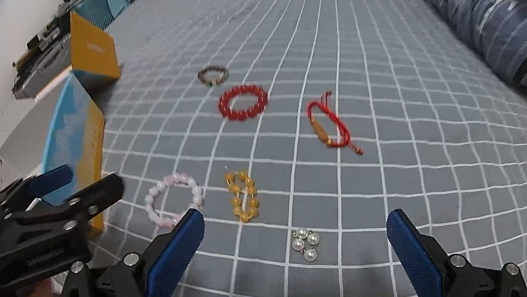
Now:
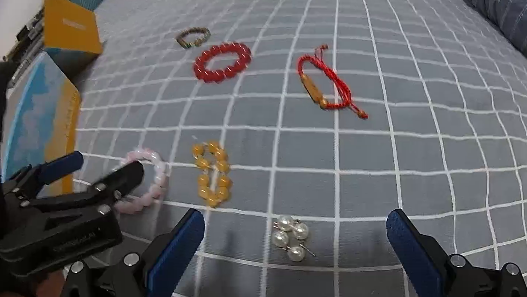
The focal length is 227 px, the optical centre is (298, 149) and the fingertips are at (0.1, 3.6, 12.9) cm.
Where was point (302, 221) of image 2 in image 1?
[314, 231]
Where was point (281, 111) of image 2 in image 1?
[296, 148]
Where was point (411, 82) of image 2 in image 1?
[399, 122]
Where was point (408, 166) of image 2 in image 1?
[394, 191]
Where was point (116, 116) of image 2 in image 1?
[147, 143]
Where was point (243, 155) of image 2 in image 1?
[267, 182]
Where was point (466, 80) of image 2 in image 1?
[446, 117]
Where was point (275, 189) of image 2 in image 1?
[293, 208]
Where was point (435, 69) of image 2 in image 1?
[420, 108]
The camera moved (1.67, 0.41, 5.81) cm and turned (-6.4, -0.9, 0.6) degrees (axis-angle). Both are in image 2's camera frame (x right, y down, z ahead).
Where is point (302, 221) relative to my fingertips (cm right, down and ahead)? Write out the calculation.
Match in image 1: (314, 231)
Lens distortion: too large to triangulate
Depth by eye ≈ 15.6 cm
Right of the camera ≈ 0.3 cm
Down from the camera ≈ 5.1 cm
Offset = (right, down, depth) − fingertips = (0.3, 5.1, 15.6) − (0.1, 3.6, 12.9) = (0.2, 1.5, 2.7) cm
Between the fingers? no
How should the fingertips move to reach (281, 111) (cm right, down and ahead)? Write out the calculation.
Match in image 1: (296, 148)
Lens distortion: small
Corrected for the turn = (296, 148) rotated by (6.4, 0.9, -0.6) degrees = (299, 123)
Parallax in x = 299 − 281 = 18 px
Pixels from centre = 299 − 298 = 1 px
Depth = (focal length × move right − pixels from centre × move ahead) ÷ parallax = (227 × 1.67 − 1 × 5.81) ÷ 18 = (379.09 − 5.81) ÷ 18 = 373.28 ÷ 18 = 20.7 cm
Right of the camera = (x − centre x) × depth ÷ focal length = (281 − 298) × 20.7 ÷ 227 = -1.6 cm
Down from the camera = (y − centre y) × depth ÷ focal length = (111 − 149) × 20.7 ÷ 227 = -3.5 cm
Offset = (right, down, depth) − fingertips = (-1.6, -3.5, 20.7) − (0.1, 3.6, 12.9) = (-1.7, -7.1, 7.8) cm
Between the fingers? no
